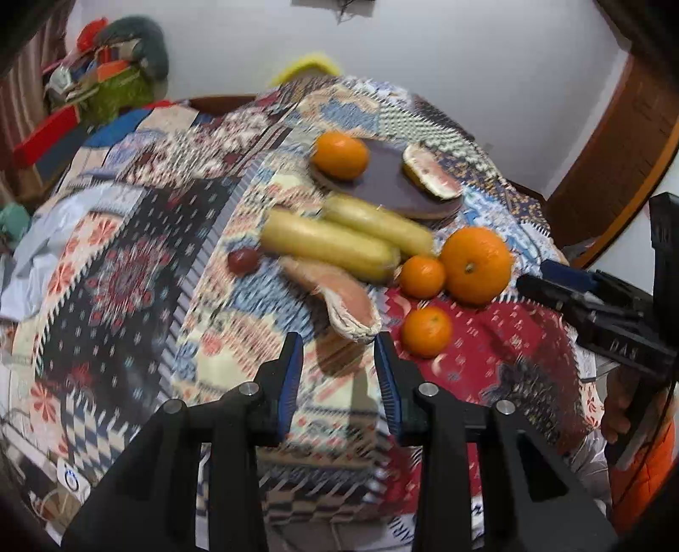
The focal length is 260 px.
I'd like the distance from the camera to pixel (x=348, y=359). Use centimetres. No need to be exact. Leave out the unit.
16
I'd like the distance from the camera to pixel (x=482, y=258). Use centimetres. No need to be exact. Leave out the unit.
18
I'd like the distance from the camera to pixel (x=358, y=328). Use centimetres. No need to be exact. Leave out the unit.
13
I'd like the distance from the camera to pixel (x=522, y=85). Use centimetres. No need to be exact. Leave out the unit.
103
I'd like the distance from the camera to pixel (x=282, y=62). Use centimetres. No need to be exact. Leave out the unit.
103
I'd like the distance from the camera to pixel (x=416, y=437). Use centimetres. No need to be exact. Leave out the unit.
6
